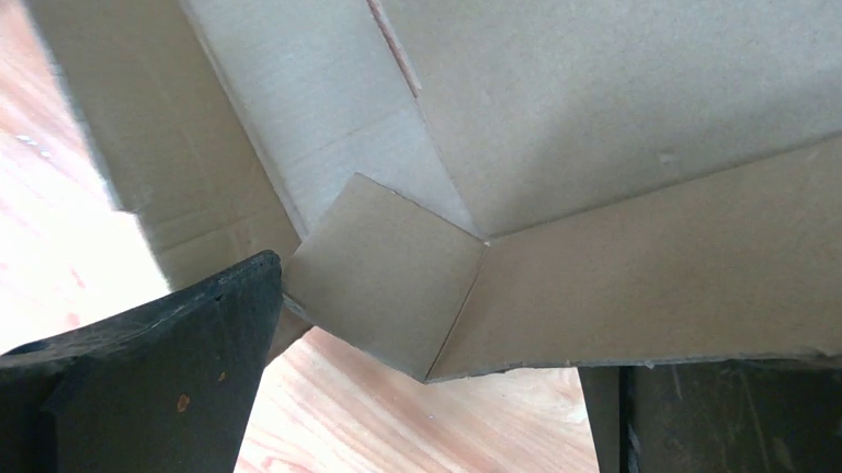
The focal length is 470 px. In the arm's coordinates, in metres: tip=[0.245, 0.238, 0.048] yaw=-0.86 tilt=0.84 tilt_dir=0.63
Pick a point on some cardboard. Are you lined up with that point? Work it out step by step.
Cardboard: pixel (309, 48)
Where the gripper would land if lowered straight down: (419, 258)
Error right in the picture ≈ -0.038 m
Error up in the picture ≈ 0.077 m
Picture right, in the arm's axes = (cos(yaw), sin(yaw)) = (cos(-0.86), sin(-0.86)) = (0.652, -0.758)
Picture up, in the arm's axes = (-sin(yaw), cos(yaw)) = (0.758, 0.652)
Move = error right × picture right + error up × picture up = -0.038 × (0.652, -0.758) + 0.077 × (0.758, 0.652) = (0.034, 0.079) m
Goal = tip + move = (0.245, 0.238) + (0.034, 0.079) = (0.279, 0.317) m
Length of the move = √(0.034² + 0.079²) = 0.086 m
Lined up (within 0.02 m)? 0.086 ≥ 0.02, so no
